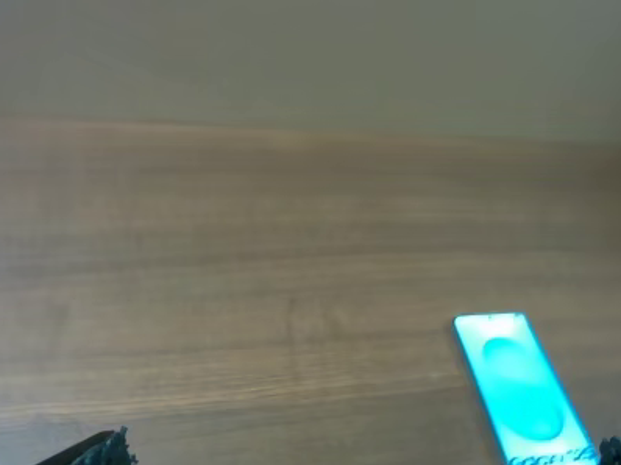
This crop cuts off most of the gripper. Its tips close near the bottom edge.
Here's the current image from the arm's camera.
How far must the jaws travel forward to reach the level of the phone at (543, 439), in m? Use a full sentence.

The remaining forward travel before the fingers are even with the phone at (543, 439) is 0.205 meters.

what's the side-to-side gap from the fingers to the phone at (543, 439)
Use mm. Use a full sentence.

The lateral offset of the phone at (543, 439) from the gripper fingertips is 120 millimeters to the right.

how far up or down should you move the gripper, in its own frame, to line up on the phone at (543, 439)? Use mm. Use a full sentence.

In the gripper's frame, the vertical correction needed to align with the phone at (543, 439) is 188 millimeters down.

